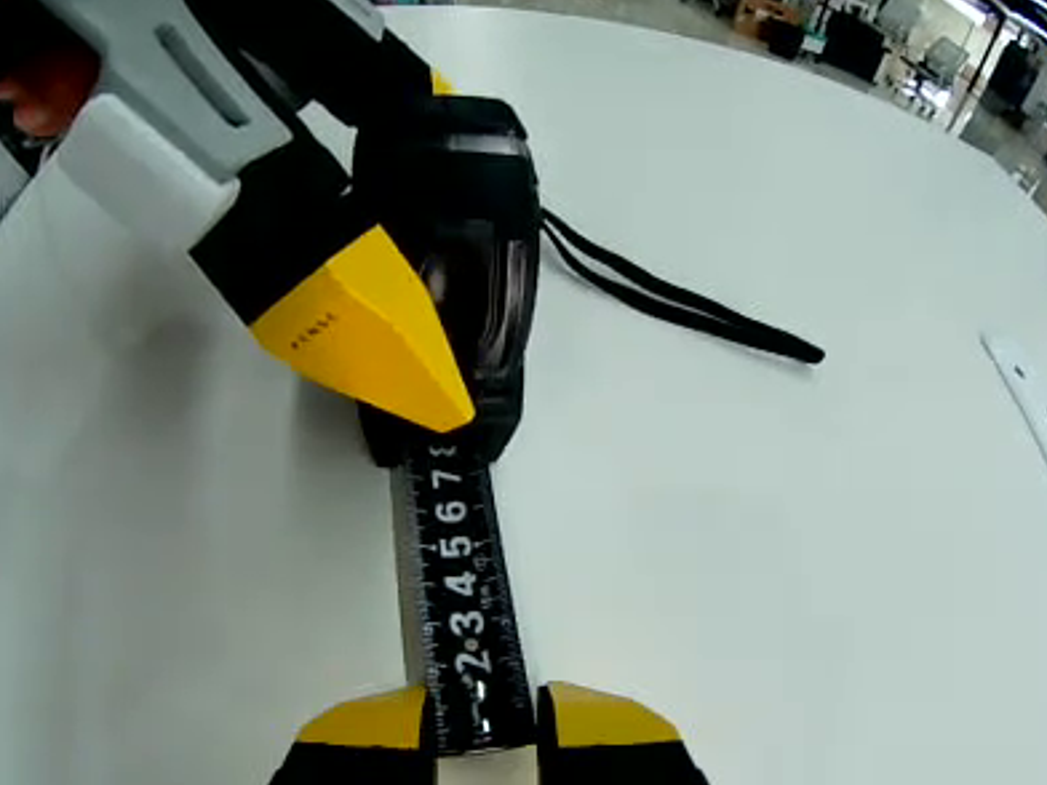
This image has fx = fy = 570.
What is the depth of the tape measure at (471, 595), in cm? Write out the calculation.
True size: about 2.3 cm
Edges: (410, 607), (507, 588)
Size in the image = sqrt((507 - 410)^2 + (607 - 588)^2) = 99 px
Depth = focal length * true size / size in the image = 570 * 2.3 / 99 = 13.2 cm
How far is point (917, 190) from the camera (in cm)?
35.3
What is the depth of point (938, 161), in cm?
43.5
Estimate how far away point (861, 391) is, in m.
0.200
